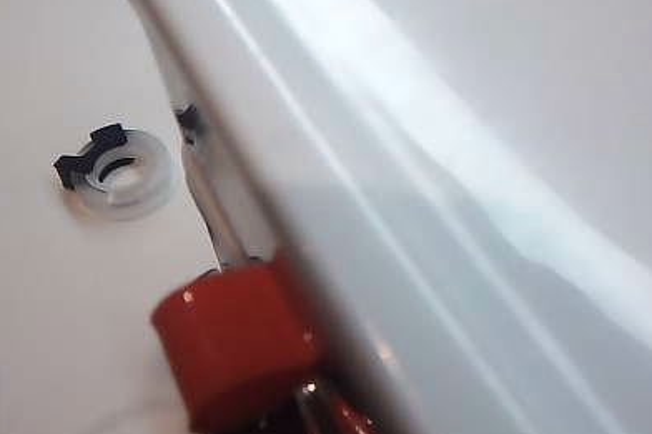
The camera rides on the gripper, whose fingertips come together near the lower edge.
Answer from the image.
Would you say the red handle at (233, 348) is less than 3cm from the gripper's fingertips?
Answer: no
